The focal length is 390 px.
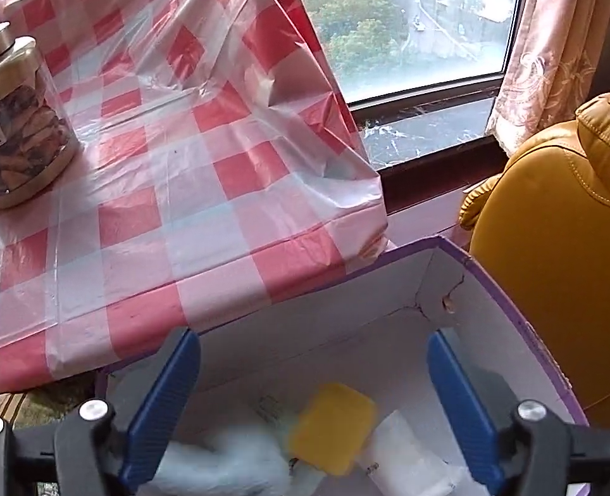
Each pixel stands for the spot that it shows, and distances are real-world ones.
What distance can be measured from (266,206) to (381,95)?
1107mm

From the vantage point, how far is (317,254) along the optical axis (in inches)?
10.59

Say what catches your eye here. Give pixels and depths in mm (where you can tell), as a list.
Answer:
- yellow sponge [332, 427]
- box [478, 314]: 304 mm
- bench [195, 190]: 317 mm

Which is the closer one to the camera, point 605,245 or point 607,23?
point 605,245

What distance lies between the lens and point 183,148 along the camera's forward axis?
355 millimetres

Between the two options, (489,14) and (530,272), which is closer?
(530,272)

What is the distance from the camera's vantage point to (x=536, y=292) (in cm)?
53.8

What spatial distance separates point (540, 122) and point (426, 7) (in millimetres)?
519

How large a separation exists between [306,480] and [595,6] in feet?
3.809

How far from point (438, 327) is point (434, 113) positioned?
1.077 metres

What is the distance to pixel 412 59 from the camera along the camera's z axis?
3.963 ft

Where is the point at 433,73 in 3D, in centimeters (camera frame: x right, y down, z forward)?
(47.6, -64.2, 128.8)

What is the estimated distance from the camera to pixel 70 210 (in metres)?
0.315

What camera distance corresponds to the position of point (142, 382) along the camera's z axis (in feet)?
0.292

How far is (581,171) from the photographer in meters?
0.403

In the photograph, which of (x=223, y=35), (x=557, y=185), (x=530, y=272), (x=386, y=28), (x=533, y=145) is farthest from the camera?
(x=386, y=28)

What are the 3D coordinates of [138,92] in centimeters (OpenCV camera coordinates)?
(-21.9, -19.9, 44.6)

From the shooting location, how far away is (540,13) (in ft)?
2.391
